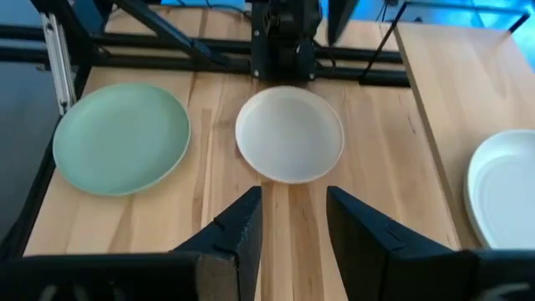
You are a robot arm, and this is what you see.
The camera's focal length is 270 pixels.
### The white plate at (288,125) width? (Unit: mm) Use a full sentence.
The real-world width of the white plate at (288,125) is close to 188 mm.

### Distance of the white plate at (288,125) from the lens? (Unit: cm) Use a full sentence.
The camera sees the white plate at (288,125) at a depth of 48.8 cm.

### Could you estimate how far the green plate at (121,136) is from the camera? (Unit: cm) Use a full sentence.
Along the camera's viewing axis, the green plate at (121,136) is 44.6 cm out.

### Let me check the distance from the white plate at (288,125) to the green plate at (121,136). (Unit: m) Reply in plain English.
Straight-line distance, the white plate at (288,125) to the green plate at (121,136): 0.283 m.

